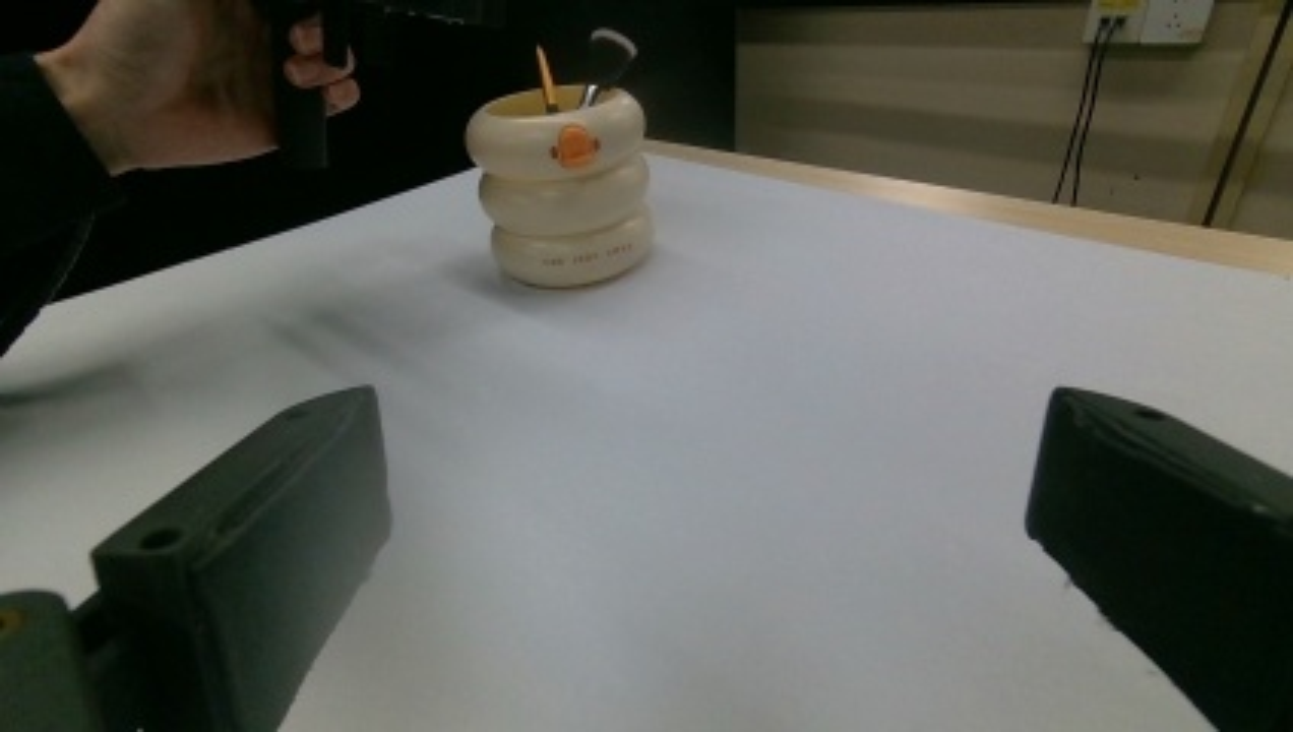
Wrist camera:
Could you tell me whether the cup at column 562, row 163 would fit into a gap 7.6 inches wide? Return a boolean.
Answer: true
distance from camera to the makeup brush at column 611, row 53? Answer in a sentence.
Answer: I'd say 14.9 inches.
Give an estimate of the distance between the cup at column 562, row 163 and the makeup brush at column 611, row 53. Answer in a sentence.
Answer: My estimate is 3.4 inches.
Find the distance between the cup at column 562, row 163 and the camera. Tell me briefly.
Answer: Depth: 13.5 inches.
